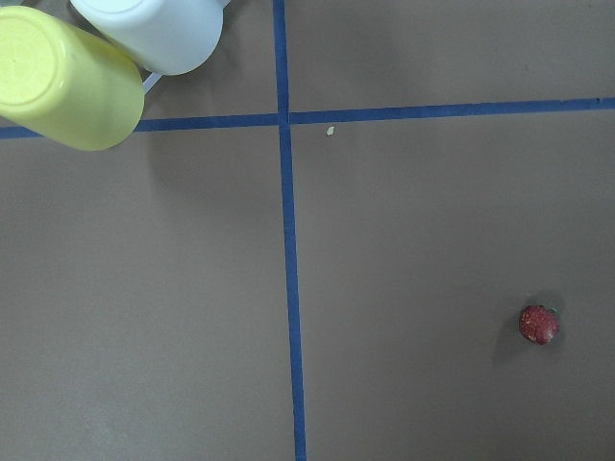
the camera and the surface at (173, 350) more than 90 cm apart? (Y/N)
N
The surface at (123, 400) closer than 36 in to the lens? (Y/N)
Y
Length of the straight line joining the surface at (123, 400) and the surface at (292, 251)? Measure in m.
approximately 0.202 m
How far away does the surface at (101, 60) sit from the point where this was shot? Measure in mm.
approximately 253 mm
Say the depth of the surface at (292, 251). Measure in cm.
approximately 38.5 cm
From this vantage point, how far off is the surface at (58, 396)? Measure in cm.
approximately 39.8 cm
